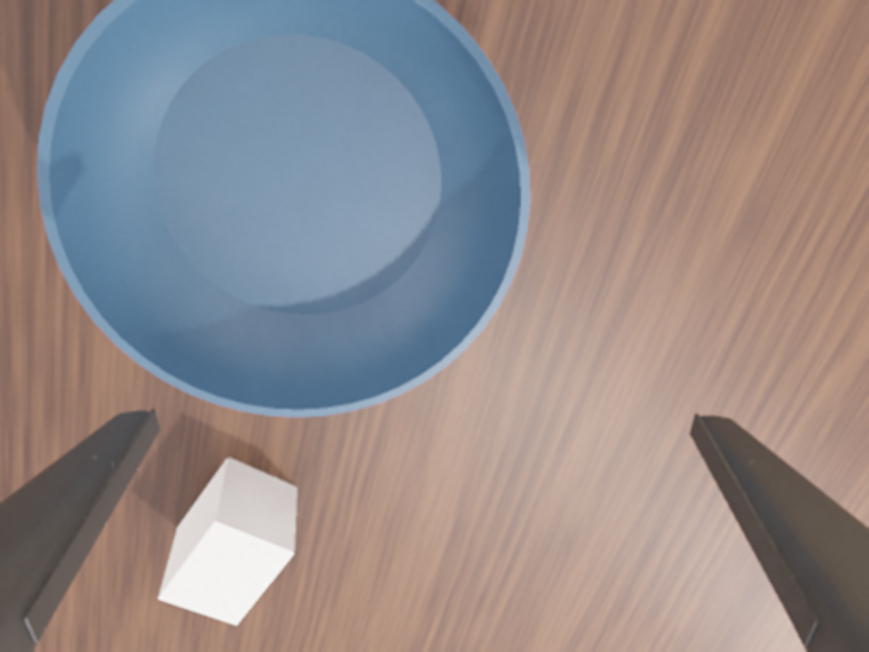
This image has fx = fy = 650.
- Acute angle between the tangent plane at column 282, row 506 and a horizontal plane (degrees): 90
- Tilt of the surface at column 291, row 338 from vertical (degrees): 42
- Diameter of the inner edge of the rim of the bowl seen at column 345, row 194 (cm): 9.3
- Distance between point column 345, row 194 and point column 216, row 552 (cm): 10.2
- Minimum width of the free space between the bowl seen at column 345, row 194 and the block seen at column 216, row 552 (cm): 4.0
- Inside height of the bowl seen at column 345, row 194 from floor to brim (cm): 2.5
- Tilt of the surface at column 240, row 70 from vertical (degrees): 90
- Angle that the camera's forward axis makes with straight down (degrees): 28
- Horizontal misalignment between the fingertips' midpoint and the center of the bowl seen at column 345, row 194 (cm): 3.0
